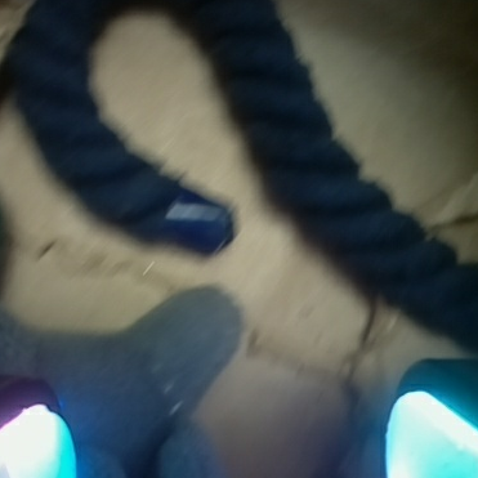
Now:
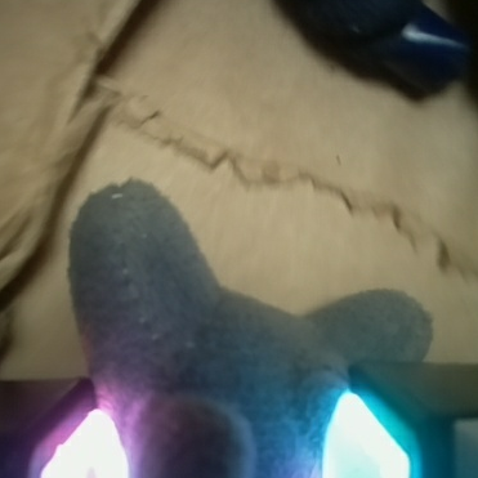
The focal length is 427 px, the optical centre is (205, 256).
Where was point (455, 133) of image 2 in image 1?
[273, 229]
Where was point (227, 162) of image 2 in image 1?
[57, 248]
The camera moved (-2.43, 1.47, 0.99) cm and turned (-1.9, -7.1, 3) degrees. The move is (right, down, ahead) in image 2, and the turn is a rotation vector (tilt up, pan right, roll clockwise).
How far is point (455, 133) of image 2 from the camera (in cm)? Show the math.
Match in image 1: (273, 229)
Lens distortion: too large to triangulate
Depth ≈ 8.5 cm
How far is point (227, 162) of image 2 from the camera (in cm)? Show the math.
Match in image 1: (57, 248)
Lens distortion: small
Without the rotation = (57, 248) rotated by (1.9, 7.1, -3) degrees = (113, 240)
Parallax in x = 113 − 227 = -114 px
Pixels from centre = 113 − 205 = -92 px
Depth = (focal length × move right − pixels from centre × move ahead) / parallax = (427 × (-2.43) − (-92) × 0.99) / (-114) = (-1037.61 − (-91.08)) / (-114) = -946.53 / (-114) = 8.3 cm
